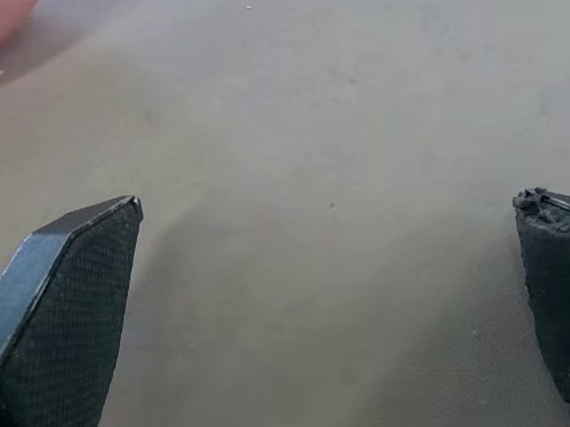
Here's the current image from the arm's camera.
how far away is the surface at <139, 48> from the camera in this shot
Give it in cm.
Estimated at 16.3 cm.

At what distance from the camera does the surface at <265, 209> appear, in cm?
Around 11.9 cm.

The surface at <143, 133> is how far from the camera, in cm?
Roughly 13.7 cm.

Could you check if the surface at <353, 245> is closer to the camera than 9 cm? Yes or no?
No

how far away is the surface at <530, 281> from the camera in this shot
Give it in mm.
The depth is 92 mm.

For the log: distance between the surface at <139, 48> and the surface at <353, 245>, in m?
Just about 0.099 m.

